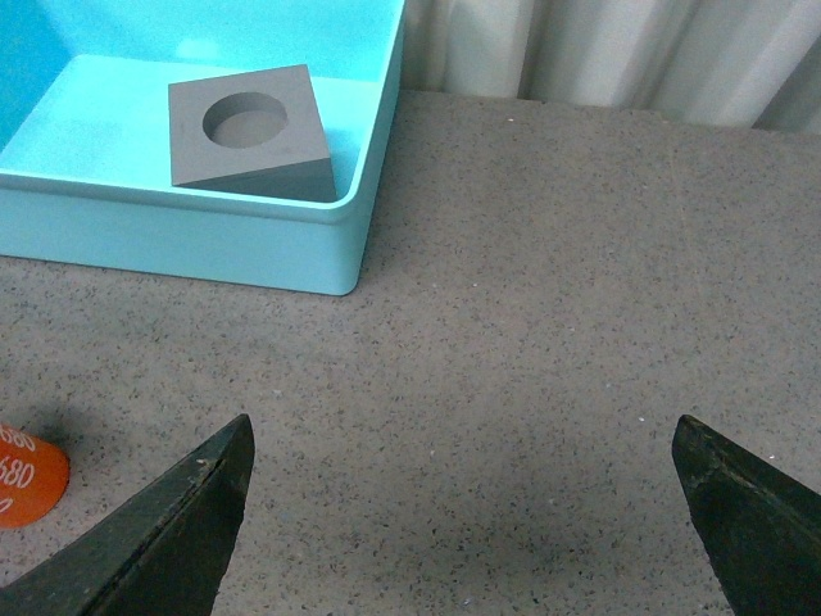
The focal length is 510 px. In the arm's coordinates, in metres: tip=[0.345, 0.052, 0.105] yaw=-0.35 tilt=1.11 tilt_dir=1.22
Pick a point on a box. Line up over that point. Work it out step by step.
Box: pixel (90, 198)
Where the gripper would land: (426, 568)
Error right in the picture ~ -0.179 m
Error up in the picture ~ 0.161 m
Picture right, in the arm's axes = (cos(yaw), sin(yaw)) = (cos(-0.35), sin(-0.35)) = (0.939, -0.343)
Picture up, in the arm's axes = (-sin(yaw), cos(yaw)) = (0.343, 0.939)
Move = error right * picture right + error up * picture up = -0.179 * (0.939, -0.343) + 0.161 * (0.343, 0.939) = (-0.113, 0.213) m
New position = tip + move = (0.345, 0.052) + (-0.113, 0.213) = (0.232, 0.265) m
Length of the move = sqrt((-0.113)**2 + 0.213**2) = 0.241 m
Lined up already (within 0.02 m)? 0.241 >= 0.02, so no
